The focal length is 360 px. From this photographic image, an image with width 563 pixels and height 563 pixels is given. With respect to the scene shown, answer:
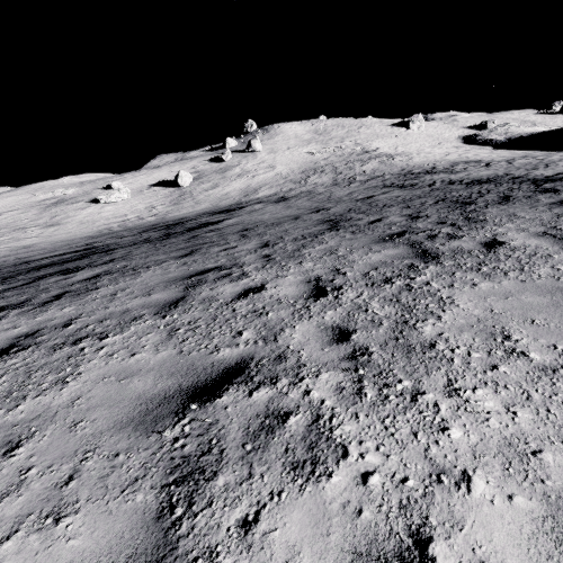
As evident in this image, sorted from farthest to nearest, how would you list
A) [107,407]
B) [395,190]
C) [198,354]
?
[395,190] → [198,354] → [107,407]

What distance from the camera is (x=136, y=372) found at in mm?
3507

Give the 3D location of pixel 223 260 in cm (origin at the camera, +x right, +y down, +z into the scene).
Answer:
(-129, -49, 785)

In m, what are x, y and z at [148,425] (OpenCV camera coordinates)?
(-1.01, 1.06, 2.76)

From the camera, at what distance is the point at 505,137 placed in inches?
2298

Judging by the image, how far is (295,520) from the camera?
1.98 m

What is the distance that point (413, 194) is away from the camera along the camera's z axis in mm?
15638

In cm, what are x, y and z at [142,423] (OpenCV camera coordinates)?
(-106, 106, 277)

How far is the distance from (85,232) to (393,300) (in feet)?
113

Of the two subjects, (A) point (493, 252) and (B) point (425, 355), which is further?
(A) point (493, 252)

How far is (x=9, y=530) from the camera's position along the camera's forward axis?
6.74 ft

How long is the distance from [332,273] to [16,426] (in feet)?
14.3

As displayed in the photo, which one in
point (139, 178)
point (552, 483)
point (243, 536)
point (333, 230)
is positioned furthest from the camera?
point (139, 178)

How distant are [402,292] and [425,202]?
8957 millimetres

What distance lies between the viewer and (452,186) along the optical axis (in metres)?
16.3

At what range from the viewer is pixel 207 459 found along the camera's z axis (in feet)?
7.86

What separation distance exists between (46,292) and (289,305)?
5.66 metres

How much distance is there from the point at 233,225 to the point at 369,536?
555 inches

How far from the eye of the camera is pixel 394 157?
44701 millimetres

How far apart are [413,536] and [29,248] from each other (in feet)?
96.7

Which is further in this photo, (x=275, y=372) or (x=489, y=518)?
(x=275, y=372)

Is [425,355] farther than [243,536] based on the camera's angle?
Yes

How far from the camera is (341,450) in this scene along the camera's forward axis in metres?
2.37
